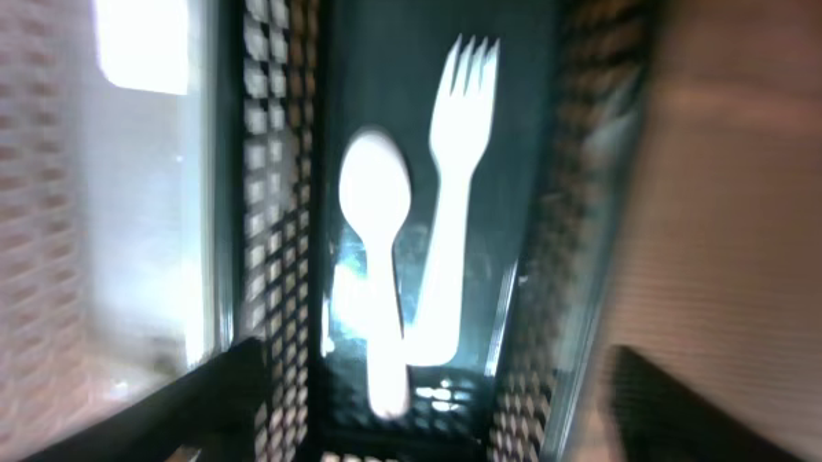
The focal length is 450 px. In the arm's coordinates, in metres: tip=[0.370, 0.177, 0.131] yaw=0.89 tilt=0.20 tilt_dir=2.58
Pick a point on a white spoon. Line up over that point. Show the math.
White spoon: at (374, 178)
Going straight down, the gripper lands at: (443, 222)
Gap right in the image ≈ -0.033 m
Gap up in the image ≈ 0.022 m
Image right, in the arm's axes = (cos(yaw), sin(yaw)) = (cos(0.89), sin(0.89)) = (0.629, 0.777)
Image up, in the arm's axes = (-sin(yaw), cos(yaw)) = (-0.777, 0.629)
Move = gap right × image right + gap up × image up = -0.033 × (0.629, 0.777) + 0.022 × (-0.777, 0.629) = (-0.038, -0.012) m
Goal = tip + move = (0.370, 0.177) + (-0.038, -0.012) = (0.332, 0.165) m
Length of the move = √((-0.038)² + (-0.012)²) = 0.040 m
Lined up before the move (within 0.02 m)? 0.040 ≥ 0.02, so no
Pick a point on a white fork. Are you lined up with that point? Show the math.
White fork: at (465, 95)
Going straight down, the gripper lands at: (443, 222)
Gap right in the image ≈ 0.010 m
Gap up in the image ≈ 0.061 m
Image right, in the arm's axes = (cos(yaw), sin(yaw)) = (cos(0.89), sin(0.89)) = (0.629, 0.777)
Image up, in the arm's axes = (-sin(yaw), cos(yaw)) = (-0.777, 0.629)
Move = gap right × image right + gap up × image up = 0.010 × (0.629, 0.777) + 0.061 × (-0.777, 0.629) = (-0.041, 0.046) m
Goal = tip + move = (0.370, 0.177) + (-0.041, 0.046) = (0.329, 0.223) m
Length of the move = √((-0.041)² + 0.046²) = 0.062 m
Lined up (within 0.02 m)? 0.062 ≥ 0.02, so no
